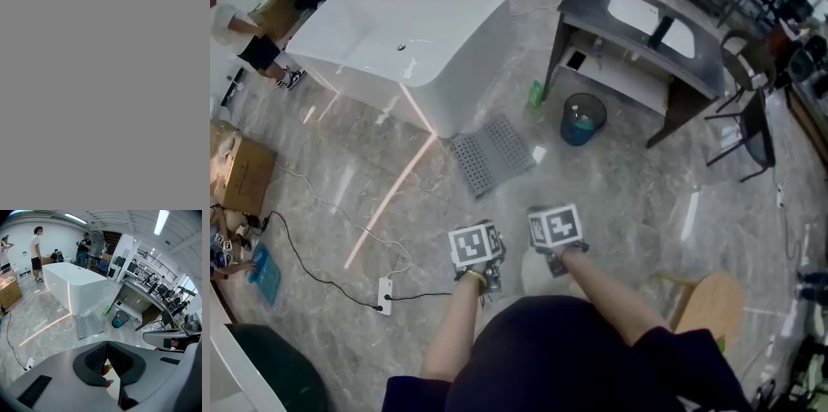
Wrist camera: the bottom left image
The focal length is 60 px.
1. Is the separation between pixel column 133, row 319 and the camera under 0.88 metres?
No
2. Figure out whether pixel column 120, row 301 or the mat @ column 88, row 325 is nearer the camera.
The mat @ column 88, row 325
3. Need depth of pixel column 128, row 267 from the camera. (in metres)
Roughly 2.417 metres
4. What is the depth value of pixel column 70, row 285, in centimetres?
Roughly 63.9 centimetres
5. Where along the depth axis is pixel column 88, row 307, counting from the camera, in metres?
Roughly 1.172 metres
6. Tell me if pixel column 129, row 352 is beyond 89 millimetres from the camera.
No
